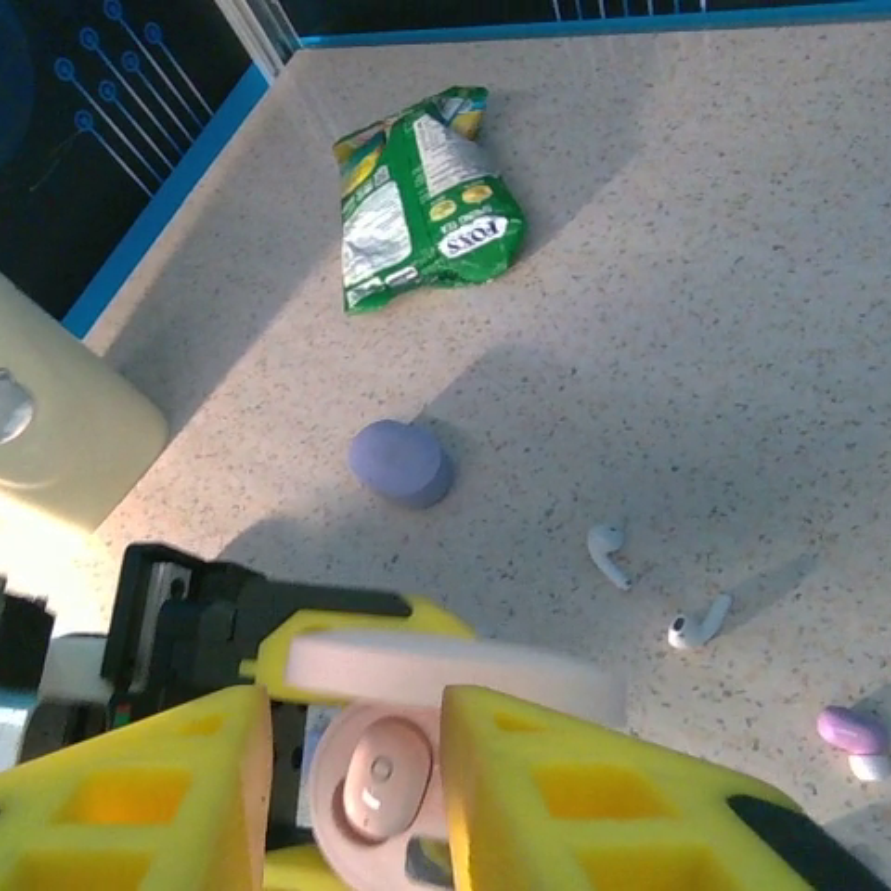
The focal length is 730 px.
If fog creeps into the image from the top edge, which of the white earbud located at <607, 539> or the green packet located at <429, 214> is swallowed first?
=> the green packet
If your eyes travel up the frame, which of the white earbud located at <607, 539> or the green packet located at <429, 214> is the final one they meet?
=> the green packet
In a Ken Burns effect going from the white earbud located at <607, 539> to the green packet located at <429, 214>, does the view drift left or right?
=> left
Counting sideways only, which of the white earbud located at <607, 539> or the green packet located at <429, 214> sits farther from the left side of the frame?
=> the white earbud
